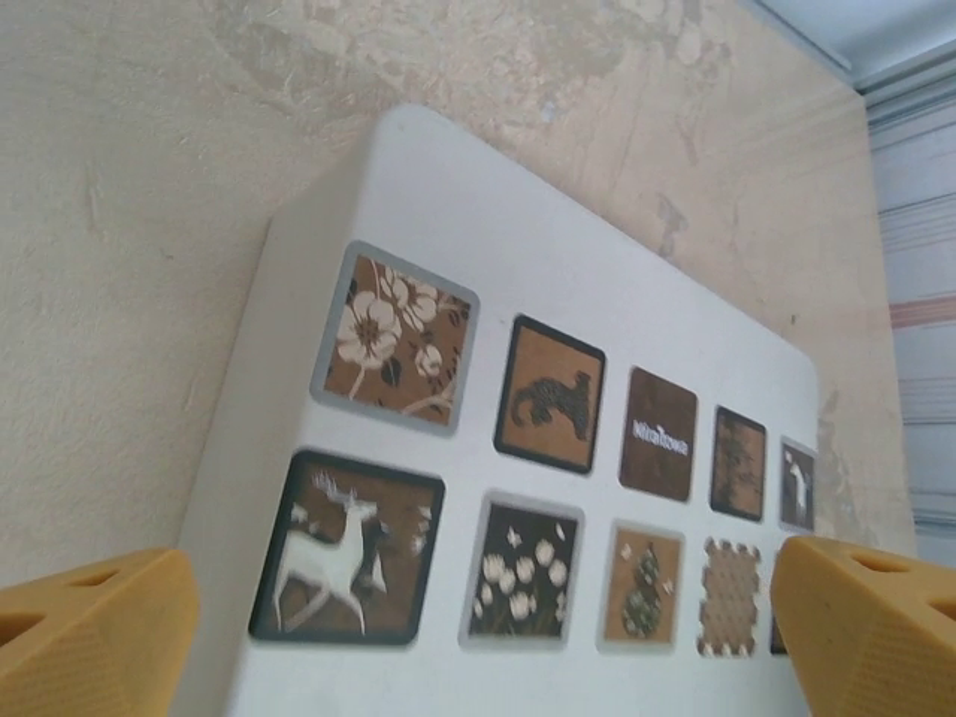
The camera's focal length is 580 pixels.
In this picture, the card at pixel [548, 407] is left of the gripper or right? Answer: To center on the card at pixel [548, 407], the arm must translate right.
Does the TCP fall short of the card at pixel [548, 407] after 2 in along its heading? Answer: yes
